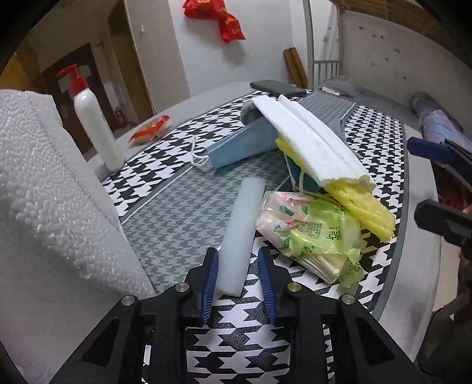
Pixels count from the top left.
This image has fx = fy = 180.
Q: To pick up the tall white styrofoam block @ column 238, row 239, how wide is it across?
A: 2.2 centimeters.
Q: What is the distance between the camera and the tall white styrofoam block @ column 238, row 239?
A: 13.1 centimeters.
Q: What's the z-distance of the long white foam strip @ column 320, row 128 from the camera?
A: 13.6 centimeters.
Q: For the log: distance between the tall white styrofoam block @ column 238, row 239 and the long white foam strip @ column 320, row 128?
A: 11.6 centimeters.
